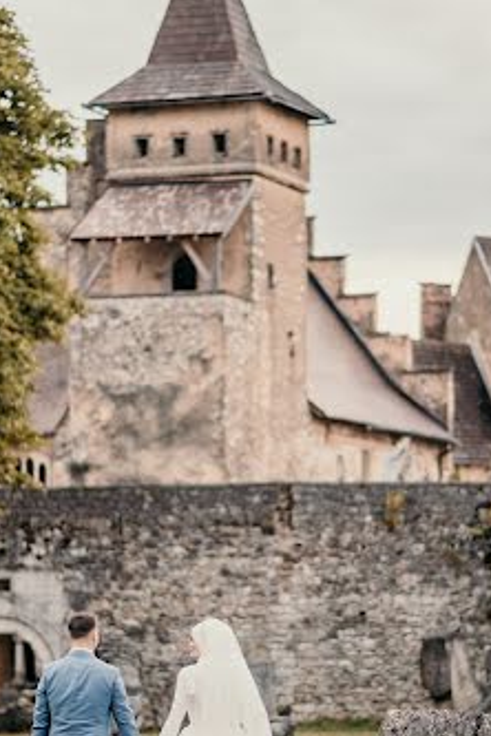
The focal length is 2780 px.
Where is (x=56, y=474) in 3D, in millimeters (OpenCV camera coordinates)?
(-4536, 2547, 66722)

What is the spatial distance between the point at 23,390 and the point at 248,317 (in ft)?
110

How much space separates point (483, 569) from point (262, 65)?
34.9 m

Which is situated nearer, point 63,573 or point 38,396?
point 63,573

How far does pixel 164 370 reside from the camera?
65321 mm

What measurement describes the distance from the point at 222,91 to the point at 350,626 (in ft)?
103

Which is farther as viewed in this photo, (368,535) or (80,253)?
(80,253)

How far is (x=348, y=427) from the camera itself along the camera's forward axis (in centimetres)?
7148

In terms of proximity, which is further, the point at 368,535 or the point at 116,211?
the point at 116,211

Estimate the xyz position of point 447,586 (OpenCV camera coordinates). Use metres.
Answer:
(2.87, 3.10, 39.36)

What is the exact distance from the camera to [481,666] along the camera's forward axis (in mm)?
37627

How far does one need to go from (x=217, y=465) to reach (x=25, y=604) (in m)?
24.4

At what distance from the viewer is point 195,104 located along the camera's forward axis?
69.4 metres

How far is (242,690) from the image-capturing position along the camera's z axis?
15388 millimetres

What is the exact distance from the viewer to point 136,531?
132ft

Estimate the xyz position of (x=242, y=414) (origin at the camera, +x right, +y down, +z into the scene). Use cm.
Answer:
(-8, 110, 6574)

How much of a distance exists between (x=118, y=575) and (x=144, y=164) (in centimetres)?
3051

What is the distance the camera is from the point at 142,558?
1582 inches

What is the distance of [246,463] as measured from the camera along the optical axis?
65.7 meters

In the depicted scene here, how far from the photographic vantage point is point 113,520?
1585 inches

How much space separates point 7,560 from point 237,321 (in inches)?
1031
